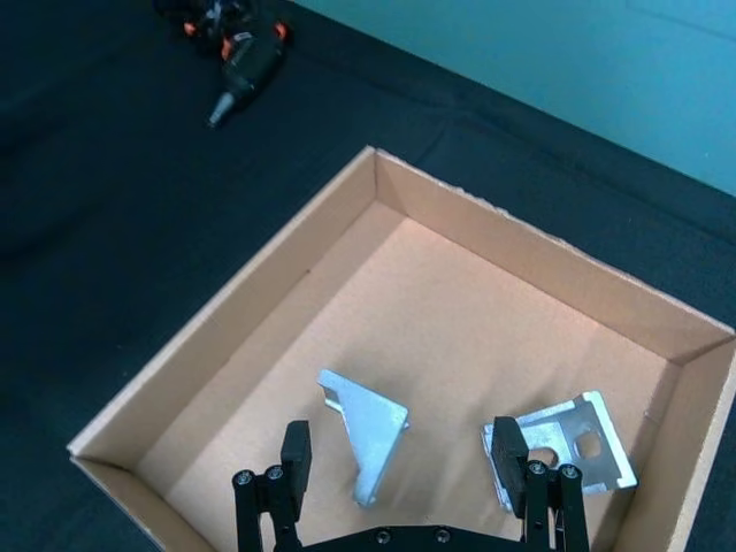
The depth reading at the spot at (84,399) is 22.1 cm.
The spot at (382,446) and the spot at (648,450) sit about 12.7 cm from each other.
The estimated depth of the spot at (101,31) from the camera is 37.5 cm.
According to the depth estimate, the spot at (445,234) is 26.3 cm from the camera.
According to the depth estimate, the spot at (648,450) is 20.4 cm from the camera.
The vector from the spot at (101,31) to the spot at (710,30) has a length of 56.2 cm.
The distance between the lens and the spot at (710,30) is 44.0 cm.
